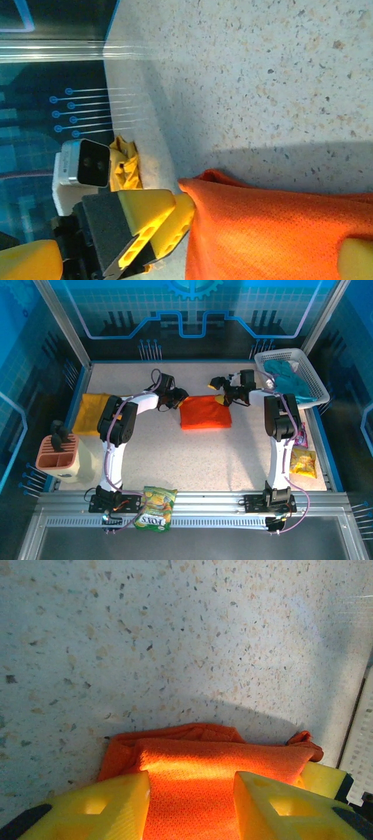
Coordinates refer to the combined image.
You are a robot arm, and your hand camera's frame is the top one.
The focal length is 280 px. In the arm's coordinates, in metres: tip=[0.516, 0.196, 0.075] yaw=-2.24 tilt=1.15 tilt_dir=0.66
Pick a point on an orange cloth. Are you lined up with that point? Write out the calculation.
Orange cloth: pixel (287, 247)
Spot straight below the gripper: (294, 225)
Offset right in the picture ≈ -0.003 m
Offset up in the picture ≈ -0.011 m
Picture right, in the arm's axes = (cos(yaw), sin(yaw)) = (cos(-2.24), sin(-2.24)) = (-0.620, -0.784)
Picture up, in the arm's axes = (-sin(yaw), cos(yaw)) = (0.784, -0.620)
Move = offset right × picture right + offset up × picture up = -0.003 × (-0.620, -0.784) + (-0.011) × (0.784, -0.620) = (-0.007, 0.009) m
New position = tip + move = (0.516, 0.196) + (-0.007, 0.009) = (0.509, 0.205) m
Length of the move = √((-0.007)² + 0.009²) = 0.011 m
Lined up (within 0.02 m)? 0.011 < 0.02, so yes
